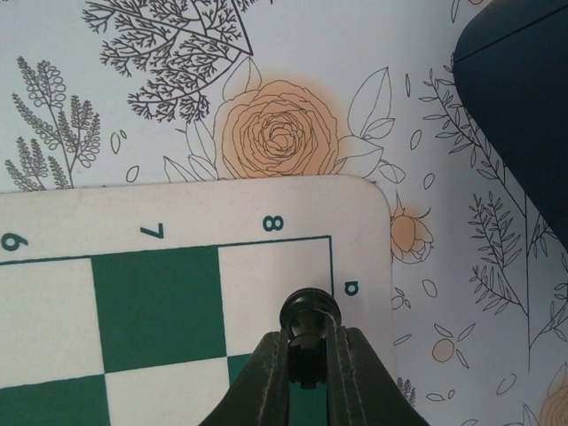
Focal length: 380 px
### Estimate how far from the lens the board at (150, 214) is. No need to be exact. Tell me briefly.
Approximately 12 centimeters.

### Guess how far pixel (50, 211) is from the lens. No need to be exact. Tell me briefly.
11 centimeters from the camera.

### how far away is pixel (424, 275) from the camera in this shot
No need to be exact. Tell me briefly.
About 14 centimeters from the camera.

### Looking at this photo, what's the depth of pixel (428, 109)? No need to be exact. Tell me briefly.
About 13 centimeters from the camera.

